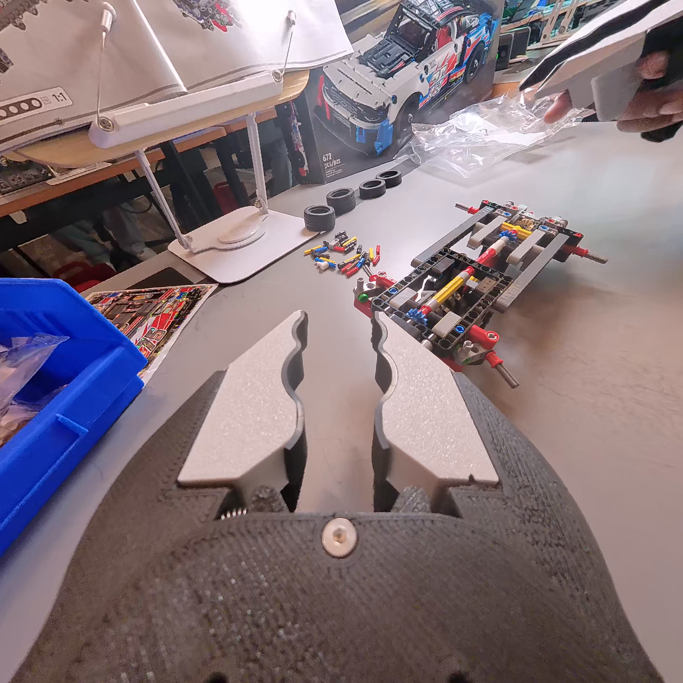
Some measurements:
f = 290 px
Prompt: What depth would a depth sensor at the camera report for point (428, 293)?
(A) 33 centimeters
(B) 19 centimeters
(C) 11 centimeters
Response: (B) 19 centimeters

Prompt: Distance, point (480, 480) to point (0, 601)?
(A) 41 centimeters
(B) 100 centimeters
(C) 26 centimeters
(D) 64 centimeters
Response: (C) 26 centimeters

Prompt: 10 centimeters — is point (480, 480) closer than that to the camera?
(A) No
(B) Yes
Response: (B) Yes

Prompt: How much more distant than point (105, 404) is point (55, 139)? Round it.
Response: 4 centimeters.

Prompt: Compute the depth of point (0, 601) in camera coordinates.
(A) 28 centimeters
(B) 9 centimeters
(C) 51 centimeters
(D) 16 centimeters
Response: (D) 16 centimeters

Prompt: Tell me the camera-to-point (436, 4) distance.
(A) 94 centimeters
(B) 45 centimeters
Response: (B) 45 centimeters

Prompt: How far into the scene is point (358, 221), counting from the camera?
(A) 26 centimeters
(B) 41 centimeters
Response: (B) 41 centimeters

